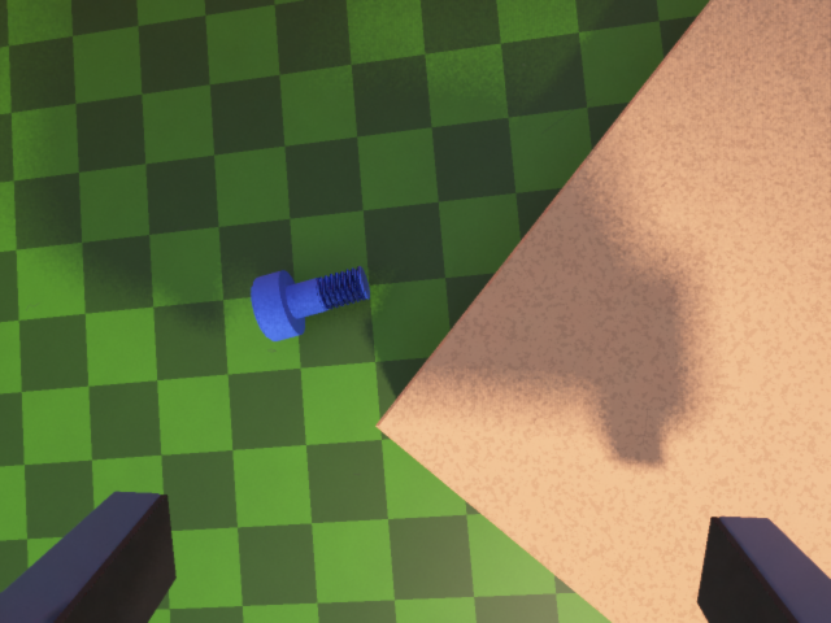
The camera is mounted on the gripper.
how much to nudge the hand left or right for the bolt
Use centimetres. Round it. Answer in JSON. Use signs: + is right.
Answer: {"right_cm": -4}
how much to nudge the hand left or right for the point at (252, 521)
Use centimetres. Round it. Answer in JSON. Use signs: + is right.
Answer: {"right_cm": -7}
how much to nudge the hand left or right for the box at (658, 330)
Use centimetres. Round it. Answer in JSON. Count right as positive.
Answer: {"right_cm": 6}
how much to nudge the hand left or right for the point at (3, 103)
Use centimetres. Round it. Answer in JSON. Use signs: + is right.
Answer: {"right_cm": -17}
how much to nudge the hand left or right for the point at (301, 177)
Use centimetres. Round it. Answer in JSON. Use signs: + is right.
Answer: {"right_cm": -5}
